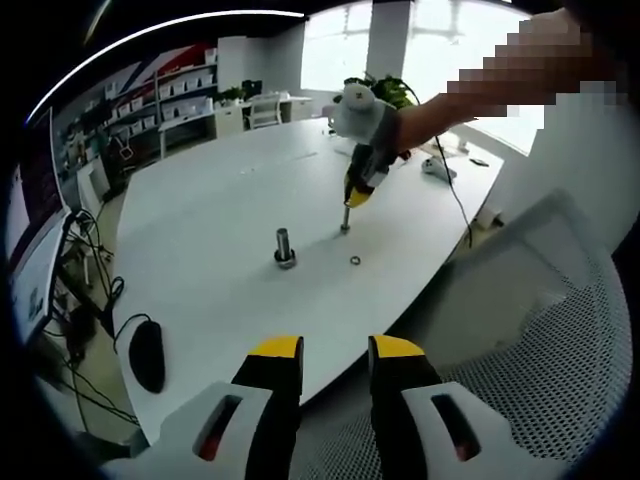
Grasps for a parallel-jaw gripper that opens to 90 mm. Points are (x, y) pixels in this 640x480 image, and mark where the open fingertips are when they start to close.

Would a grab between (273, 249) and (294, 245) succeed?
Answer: Yes

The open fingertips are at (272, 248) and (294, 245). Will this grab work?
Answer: Yes

